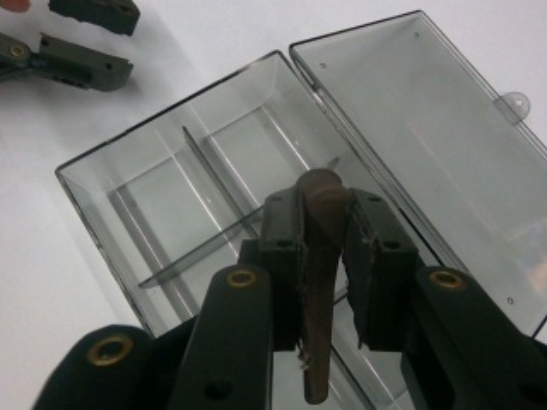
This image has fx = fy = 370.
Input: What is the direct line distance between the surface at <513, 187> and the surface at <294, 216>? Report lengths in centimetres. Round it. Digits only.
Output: 20
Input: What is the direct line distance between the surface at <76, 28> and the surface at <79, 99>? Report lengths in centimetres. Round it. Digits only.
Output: 5
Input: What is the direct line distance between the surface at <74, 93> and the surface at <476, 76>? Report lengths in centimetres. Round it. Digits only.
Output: 26
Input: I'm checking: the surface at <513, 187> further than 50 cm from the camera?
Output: No.
